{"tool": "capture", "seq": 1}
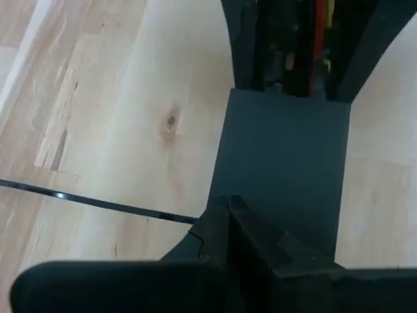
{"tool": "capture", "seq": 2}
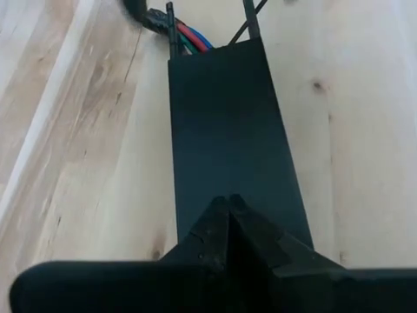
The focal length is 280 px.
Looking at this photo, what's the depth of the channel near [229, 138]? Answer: Close to 11.3 cm.
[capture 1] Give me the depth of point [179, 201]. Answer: Roughly 14.1 cm.
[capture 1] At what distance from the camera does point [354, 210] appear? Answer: Point [354, 210] sits about 13.2 cm away.
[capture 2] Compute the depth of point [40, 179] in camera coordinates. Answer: I'd say 16.5 cm.
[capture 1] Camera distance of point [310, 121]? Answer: 11.7 cm, roughly.
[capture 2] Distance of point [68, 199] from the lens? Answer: 15.5 cm, roughly.
